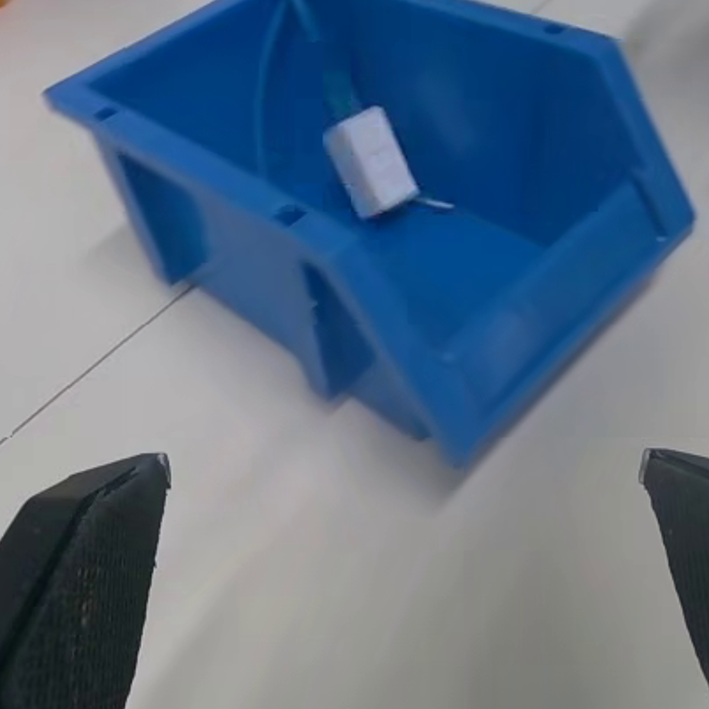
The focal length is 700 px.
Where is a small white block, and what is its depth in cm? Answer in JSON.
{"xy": [364, 152], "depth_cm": 27.2}
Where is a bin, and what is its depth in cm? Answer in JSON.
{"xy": [364, 307], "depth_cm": 17.1}
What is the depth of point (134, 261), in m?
0.303
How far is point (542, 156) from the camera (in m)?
0.237
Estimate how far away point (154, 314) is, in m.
0.281
